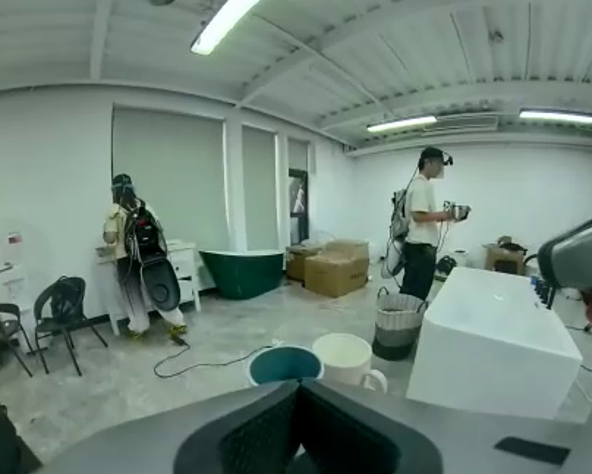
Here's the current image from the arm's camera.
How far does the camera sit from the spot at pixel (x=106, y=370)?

1.177 meters

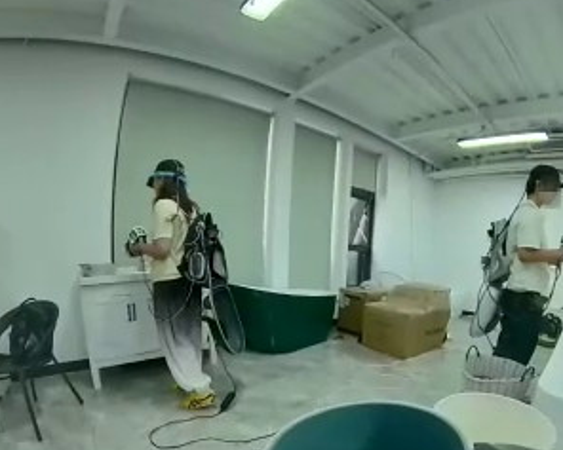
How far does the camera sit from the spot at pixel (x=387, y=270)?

4.205 meters

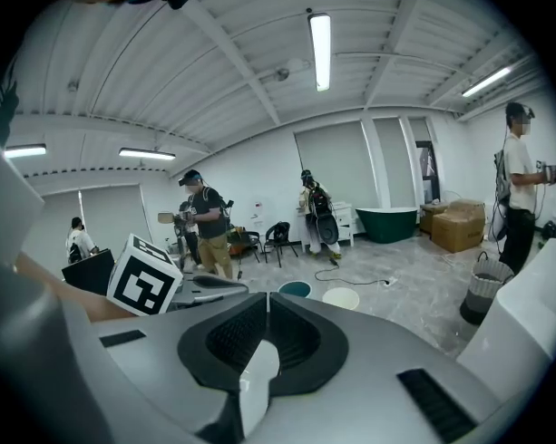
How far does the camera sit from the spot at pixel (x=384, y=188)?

2.469 meters

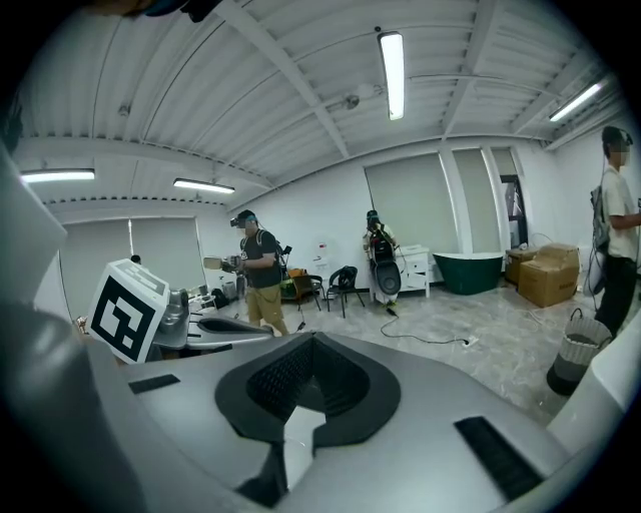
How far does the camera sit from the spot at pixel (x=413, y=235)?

2.590 meters

